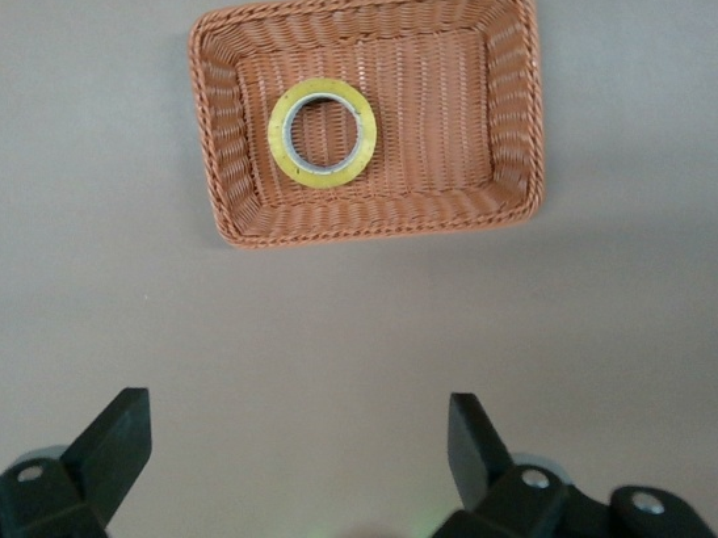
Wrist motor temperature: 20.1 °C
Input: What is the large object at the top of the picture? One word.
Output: Basket
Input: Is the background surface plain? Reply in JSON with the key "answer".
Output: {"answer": "yes"}
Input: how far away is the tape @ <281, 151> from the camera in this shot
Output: The camera is 527 millimetres from the tape @ <281, 151>.
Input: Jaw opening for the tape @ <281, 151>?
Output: Somewhere near 112 millimetres.
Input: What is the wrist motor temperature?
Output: The wrist motor temperature is 20.1 °C.
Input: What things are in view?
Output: A wicker basket, a roll of yellow tape and two black gripper fingers are in view on a grey surface.
